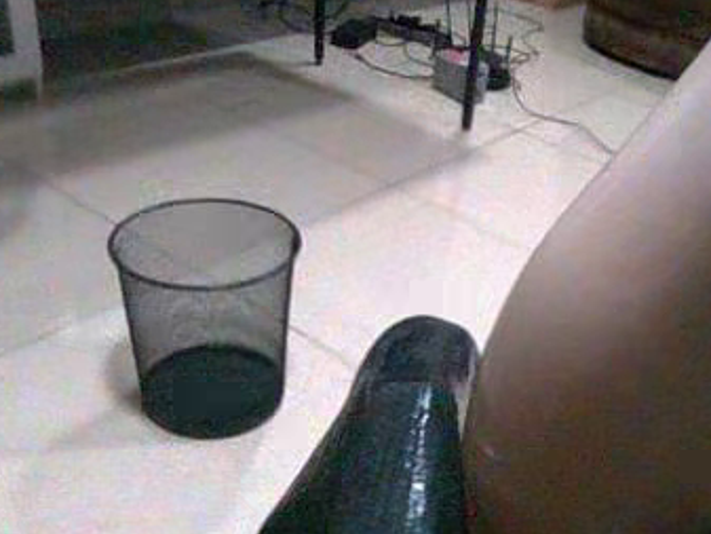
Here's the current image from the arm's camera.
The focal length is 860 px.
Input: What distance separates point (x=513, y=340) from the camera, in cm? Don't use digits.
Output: six centimetres
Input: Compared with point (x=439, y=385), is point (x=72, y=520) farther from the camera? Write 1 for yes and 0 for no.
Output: 1
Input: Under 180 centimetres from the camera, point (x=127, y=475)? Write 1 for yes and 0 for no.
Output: 1
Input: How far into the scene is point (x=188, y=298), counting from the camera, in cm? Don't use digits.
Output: ninety-nine centimetres
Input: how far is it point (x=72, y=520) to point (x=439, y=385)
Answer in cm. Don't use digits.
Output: ninety-eight centimetres
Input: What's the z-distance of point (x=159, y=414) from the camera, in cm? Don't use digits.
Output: one hundred eight centimetres
